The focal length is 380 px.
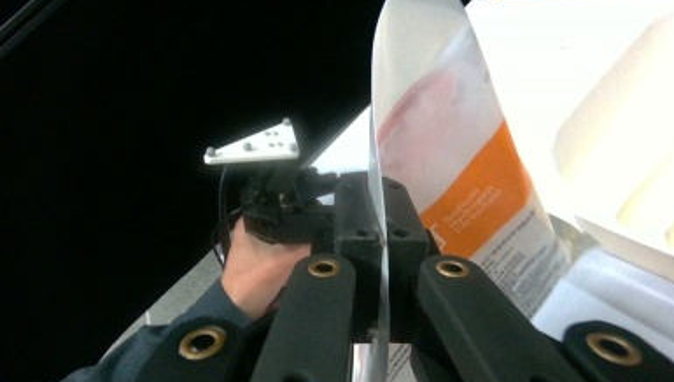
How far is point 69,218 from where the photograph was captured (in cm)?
97.3

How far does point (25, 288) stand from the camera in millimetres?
993

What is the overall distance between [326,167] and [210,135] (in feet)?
2.376

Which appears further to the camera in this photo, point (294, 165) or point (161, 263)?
point (161, 263)

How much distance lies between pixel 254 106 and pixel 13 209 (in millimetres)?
663

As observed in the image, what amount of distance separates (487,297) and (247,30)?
1104 millimetres

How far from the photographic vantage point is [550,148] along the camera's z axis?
0.812 ft

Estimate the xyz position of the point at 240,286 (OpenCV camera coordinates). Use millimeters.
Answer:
(-83, 82, 324)

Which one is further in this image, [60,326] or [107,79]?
[60,326]

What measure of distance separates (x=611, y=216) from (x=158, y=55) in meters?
0.966

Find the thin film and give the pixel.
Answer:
(435,148)

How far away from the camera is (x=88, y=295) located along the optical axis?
3.668 feet

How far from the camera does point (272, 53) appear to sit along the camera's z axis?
1.109 meters

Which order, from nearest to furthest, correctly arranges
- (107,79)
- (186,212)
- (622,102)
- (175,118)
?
(622,102) < (107,79) < (175,118) < (186,212)

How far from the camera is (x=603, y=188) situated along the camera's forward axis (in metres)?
0.295

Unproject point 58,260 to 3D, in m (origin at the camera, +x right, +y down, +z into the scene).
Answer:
(-0.757, 0.188, 1.010)

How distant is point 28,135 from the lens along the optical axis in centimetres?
83.6

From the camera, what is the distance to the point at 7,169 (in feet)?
2.763
